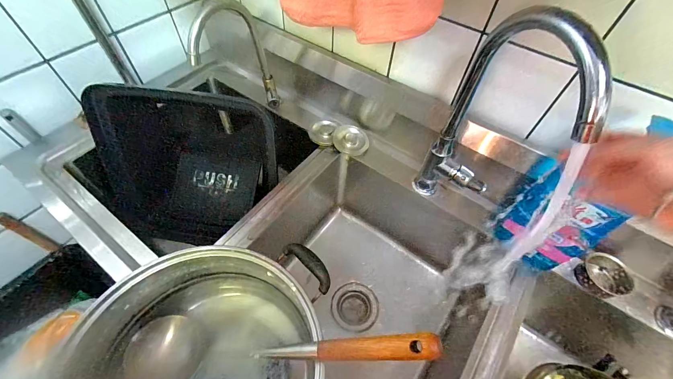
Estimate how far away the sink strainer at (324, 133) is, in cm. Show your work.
Endpoints: (307, 130), (335, 130)
Actual span ≈ 6.4 cm
Span in pixels = 335 − 307 = 28 px
Focal length ≈ 300 px
Depth = focal length × actual span ÷ span in pixels = 300 × 6.4 ÷ 28 = 68.6 cm
